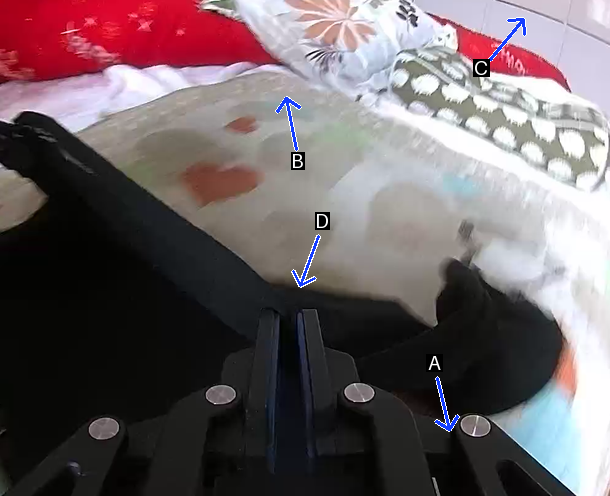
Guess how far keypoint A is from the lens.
about 7.2 centimeters

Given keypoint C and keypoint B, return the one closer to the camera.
keypoint B

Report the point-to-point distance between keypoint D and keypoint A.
about 23.5 centimeters

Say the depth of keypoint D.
about 30.5 centimeters

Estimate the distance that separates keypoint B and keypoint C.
about 169.5 centimeters

